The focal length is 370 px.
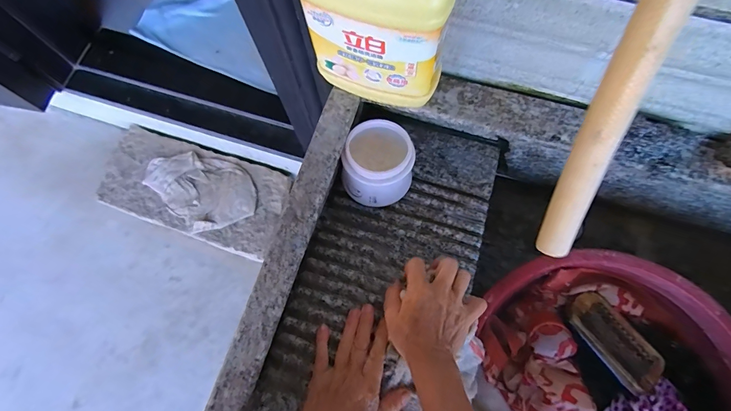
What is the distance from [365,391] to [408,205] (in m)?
0.246

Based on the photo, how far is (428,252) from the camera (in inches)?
19.63

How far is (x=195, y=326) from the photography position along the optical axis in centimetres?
114.6

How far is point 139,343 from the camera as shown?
1137mm

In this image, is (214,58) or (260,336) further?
(214,58)

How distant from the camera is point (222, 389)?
1.254 feet

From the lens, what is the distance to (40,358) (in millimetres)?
1129

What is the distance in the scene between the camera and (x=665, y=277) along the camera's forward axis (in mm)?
476

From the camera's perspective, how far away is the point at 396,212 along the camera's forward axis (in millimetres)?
526

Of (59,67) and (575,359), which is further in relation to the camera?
(59,67)

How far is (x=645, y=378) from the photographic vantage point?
0.470 metres

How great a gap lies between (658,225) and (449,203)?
0.414 metres

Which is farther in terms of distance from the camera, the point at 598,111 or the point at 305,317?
the point at 305,317

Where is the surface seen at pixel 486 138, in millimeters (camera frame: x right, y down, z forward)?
(186, -103, 573)

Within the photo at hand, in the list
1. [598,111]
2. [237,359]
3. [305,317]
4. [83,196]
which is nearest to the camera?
[598,111]

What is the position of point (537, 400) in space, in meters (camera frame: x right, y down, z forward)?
(0.217, 0.247, 0.472)

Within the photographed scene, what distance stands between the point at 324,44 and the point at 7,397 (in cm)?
144.1

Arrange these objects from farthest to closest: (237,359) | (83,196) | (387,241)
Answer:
(83,196), (387,241), (237,359)

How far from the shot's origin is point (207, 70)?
3.562 ft

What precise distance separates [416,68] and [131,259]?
118.9 cm

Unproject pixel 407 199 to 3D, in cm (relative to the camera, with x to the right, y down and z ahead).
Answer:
(6.0, -0.9, 53.5)

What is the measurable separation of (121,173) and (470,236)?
3.773 ft

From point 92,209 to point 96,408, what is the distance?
0.617 meters
